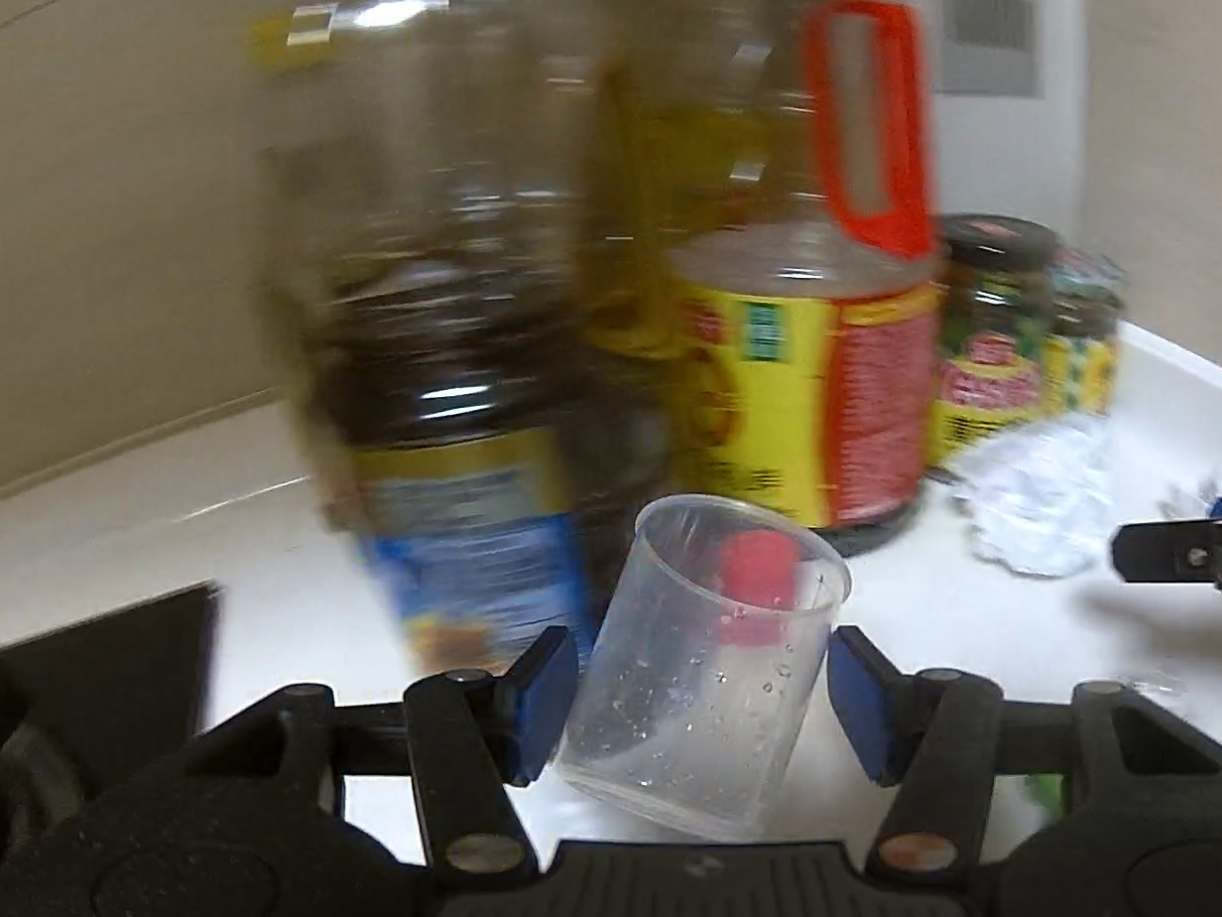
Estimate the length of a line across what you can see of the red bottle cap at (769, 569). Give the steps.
Real size ≈ 1.6 cm
Edges: (720, 564), (796, 572)
Size in pixels = √((796 - 720)² + (572 - 564)²) = 76 px
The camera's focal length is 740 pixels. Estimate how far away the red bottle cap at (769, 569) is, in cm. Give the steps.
Depth = focal length · real size / size in pixels = 740 · 1.6 / 76 = 15.6 cm
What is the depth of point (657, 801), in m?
0.132
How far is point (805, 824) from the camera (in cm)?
21.0
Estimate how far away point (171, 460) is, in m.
0.357
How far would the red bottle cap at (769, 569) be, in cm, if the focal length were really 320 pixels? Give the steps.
Depth = focal length · real size / size in pixels = 320 · 1.6 / 76 = 6.7 cm
